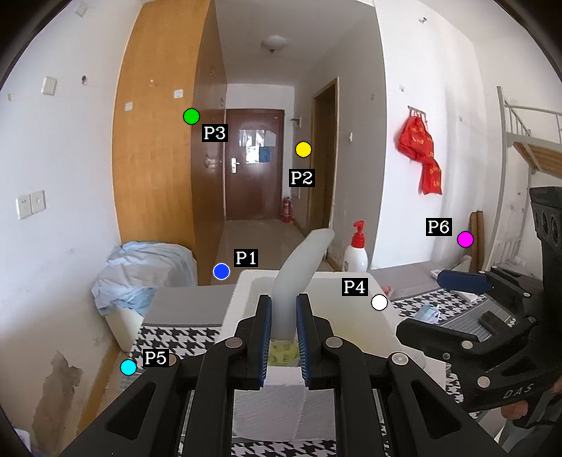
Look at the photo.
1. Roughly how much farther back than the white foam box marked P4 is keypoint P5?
4 cm
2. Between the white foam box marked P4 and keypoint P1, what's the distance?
207 cm
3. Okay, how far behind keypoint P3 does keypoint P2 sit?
197 cm
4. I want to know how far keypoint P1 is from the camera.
214 cm
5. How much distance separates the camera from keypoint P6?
176 cm
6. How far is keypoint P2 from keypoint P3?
225 cm
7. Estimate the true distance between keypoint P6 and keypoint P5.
275 cm
